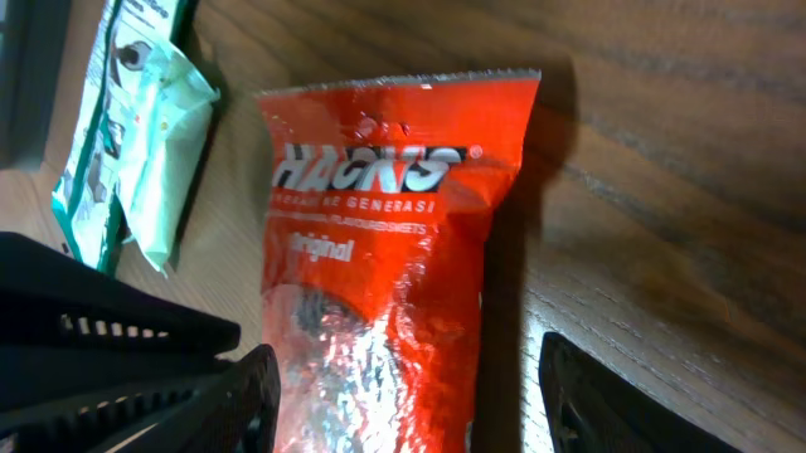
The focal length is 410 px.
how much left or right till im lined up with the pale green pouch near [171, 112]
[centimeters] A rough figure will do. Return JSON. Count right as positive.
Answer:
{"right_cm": -12}
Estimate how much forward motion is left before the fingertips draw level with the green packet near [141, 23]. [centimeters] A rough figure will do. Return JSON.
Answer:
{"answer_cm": 22}
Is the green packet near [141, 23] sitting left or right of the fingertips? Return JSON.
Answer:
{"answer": "left"}
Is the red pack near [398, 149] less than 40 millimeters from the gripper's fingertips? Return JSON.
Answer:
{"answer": false}
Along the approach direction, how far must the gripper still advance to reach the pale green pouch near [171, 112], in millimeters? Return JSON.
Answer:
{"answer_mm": 148}
